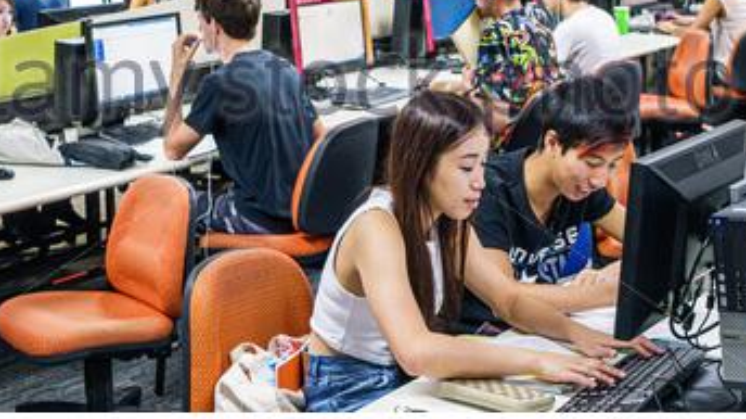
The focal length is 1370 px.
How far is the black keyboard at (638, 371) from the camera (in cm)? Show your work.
Endpoints: (556, 411), (703, 353)
True span ~ 25.7 cm
Span in pixels = sqrt((703 - 556)**2 + (411 - 353)**2) = 158 px
Depth = focal length * true span / span in pixels = 1370 * 25.7 / 158 = 222.8 cm
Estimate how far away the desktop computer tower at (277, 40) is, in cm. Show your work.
Endpoints: (286, 10), (289, 61)
True span ~ 21.6 cm
Span in pixels = sqrt((289 - 286)**2 + (61 - 10)**2) = 51 px
Depth = focal length * true span / span in pixels = 1370 * 21.6 / 51 = 580.2 cm
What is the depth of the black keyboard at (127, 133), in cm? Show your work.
Endpoints: (102, 136), (162, 130)
True span ~ 21.7 cm
Span in pixels = sqrt((162 - 102)**2 + (136 - 130)**2) = 60 px
Depth = focal length * true span / span in pixels = 1370 * 21.7 / 60 = 495.5 cm
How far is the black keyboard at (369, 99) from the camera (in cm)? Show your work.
Endpoints: (330, 102), (408, 95)
True span ~ 32.9 cm
Span in pixels = sqrt((408 - 330)**2 + (102 - 95)**2) = 78 px
Depth = focal length * true span / span in pixels = 1370 * 32.9 / 78 = 577.9 cm
